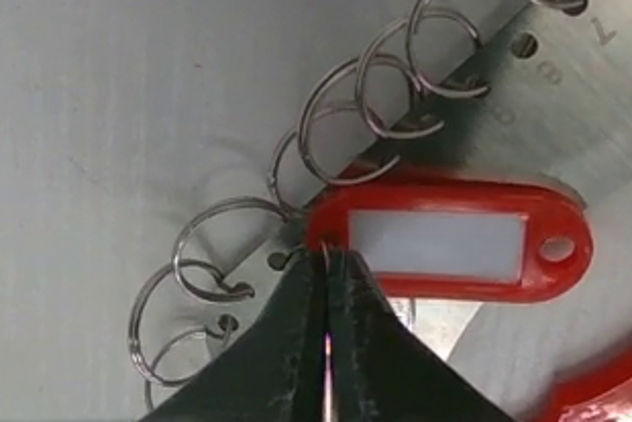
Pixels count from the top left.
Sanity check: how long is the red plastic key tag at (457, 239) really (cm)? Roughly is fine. It measures roughly 5 cm.
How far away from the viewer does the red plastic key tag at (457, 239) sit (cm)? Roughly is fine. 15 cm.
